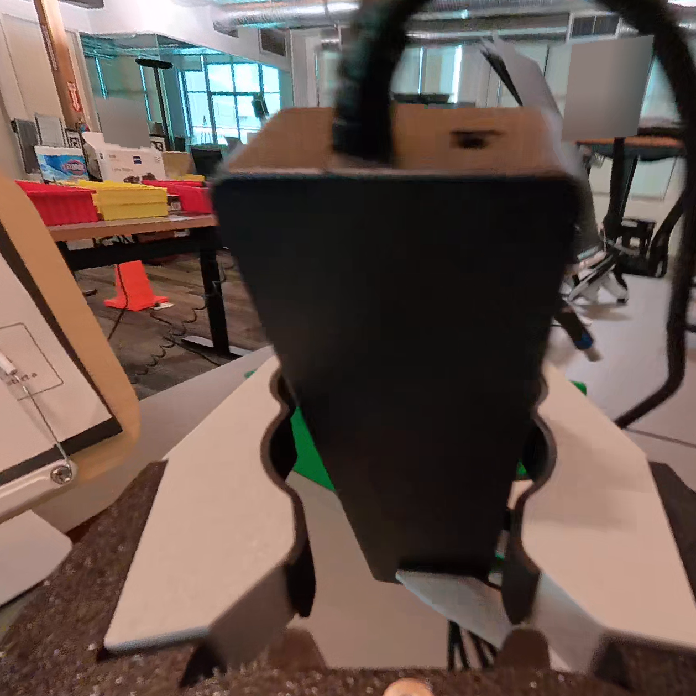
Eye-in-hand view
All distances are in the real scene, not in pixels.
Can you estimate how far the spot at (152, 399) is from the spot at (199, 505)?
23.3 inches
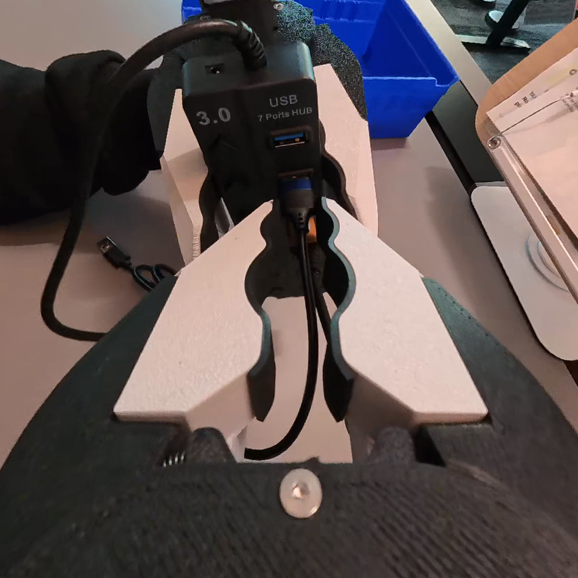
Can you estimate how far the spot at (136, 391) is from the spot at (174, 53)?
7.0 inches
